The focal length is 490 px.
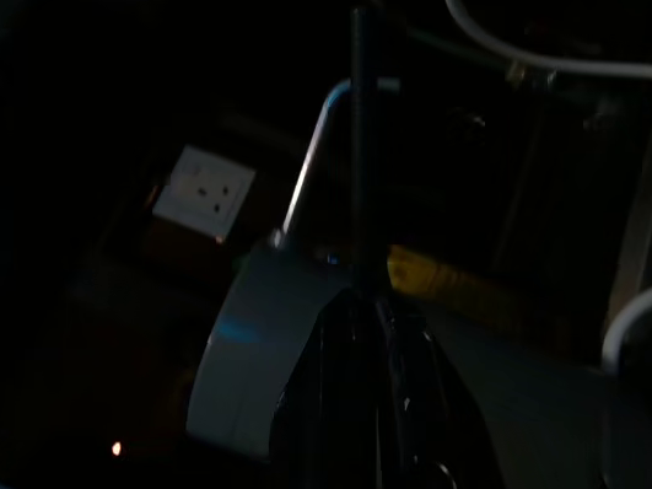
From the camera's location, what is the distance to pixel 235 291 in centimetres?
26.6

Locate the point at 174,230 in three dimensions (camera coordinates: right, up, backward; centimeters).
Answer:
(-15.2, 1.4, -49.6)

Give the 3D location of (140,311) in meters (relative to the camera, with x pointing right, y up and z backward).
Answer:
(-0.177, -0.064, -0.469)

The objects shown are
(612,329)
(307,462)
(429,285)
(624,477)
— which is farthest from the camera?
(429,285)

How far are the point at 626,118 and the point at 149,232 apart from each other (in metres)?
0.482

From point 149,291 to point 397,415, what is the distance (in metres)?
0.445

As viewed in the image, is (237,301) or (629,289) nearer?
(237,301)

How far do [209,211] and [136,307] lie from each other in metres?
0.116

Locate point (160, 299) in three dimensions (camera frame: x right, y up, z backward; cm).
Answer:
(-16.0, -5.2, -47.3)

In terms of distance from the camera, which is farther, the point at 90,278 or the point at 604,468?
the point at 90,278

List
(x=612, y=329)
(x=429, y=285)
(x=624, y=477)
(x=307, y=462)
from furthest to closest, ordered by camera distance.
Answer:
1. (x=429, y=285)
2. (x=612, y=329)
3. (x=624, y=477)
4. (x=307, y=462)

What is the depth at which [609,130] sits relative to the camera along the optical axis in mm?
488

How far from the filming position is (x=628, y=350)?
1.050ft

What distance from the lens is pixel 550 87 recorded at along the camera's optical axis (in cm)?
49.8

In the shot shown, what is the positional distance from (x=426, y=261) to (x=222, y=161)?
237mm

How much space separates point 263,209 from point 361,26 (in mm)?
403

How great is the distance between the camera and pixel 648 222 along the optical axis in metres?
0.397

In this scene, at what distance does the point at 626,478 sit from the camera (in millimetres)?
249

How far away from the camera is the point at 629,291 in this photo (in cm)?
37.5

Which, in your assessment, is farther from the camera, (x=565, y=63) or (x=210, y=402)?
(x=565, y=63)

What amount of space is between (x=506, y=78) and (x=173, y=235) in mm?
380

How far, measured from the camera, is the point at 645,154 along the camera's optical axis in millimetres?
430

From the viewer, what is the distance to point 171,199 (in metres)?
0.504
